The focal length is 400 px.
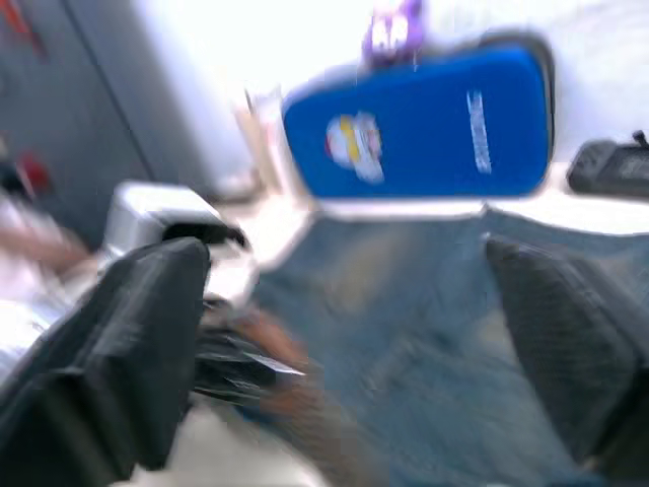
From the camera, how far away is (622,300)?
0.209 ft

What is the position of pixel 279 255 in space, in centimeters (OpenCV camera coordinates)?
(-6.3, 2.2, 56.1)

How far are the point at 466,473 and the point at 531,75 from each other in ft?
1.264

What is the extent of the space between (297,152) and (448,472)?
1.584 feet

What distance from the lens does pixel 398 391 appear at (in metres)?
0.320

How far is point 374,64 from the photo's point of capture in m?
0.562

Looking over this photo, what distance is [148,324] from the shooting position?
66mm

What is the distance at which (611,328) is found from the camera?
2.37 inches

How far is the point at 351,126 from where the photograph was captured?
0.551m

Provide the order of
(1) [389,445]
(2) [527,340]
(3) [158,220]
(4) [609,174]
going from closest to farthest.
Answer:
(2) [527,340] < (3) [158,220] < (1) [389,445] < (4) [609,174]

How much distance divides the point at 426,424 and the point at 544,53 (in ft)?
1.332

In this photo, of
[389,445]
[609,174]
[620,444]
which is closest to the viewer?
[620,444]

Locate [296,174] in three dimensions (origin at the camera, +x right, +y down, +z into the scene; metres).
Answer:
(-0.047, -0.112, 0.680)

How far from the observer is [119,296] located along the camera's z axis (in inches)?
2.62

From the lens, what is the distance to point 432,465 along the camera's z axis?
0.856 ft

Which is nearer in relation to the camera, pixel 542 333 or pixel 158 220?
pixel 542 333

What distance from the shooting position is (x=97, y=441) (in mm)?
63

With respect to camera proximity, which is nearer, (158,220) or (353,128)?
(158,220)

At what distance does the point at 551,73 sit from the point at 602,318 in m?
0.493

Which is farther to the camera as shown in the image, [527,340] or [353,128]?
[353,128]

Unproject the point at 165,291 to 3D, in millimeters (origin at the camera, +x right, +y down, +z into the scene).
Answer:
(-29, 10, 73)

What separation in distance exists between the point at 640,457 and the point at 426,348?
0.967 ft
